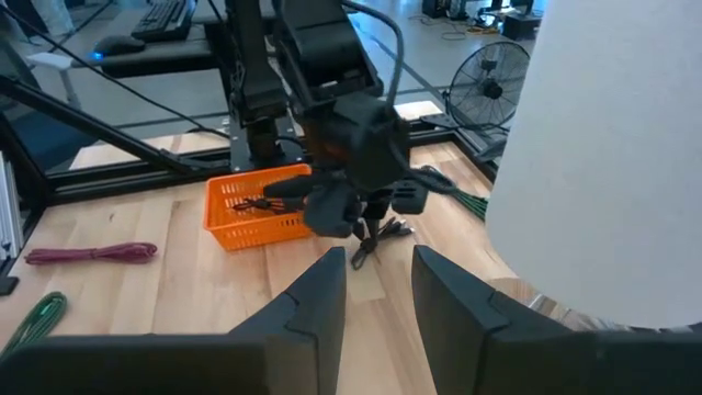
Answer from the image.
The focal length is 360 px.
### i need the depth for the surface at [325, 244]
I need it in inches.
19.8 in

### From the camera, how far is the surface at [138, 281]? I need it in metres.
0.453 m

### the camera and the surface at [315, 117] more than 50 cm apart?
no

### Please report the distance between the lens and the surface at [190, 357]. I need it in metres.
0.035 m

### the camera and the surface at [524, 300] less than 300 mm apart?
no

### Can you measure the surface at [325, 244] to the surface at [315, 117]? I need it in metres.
0.214 m

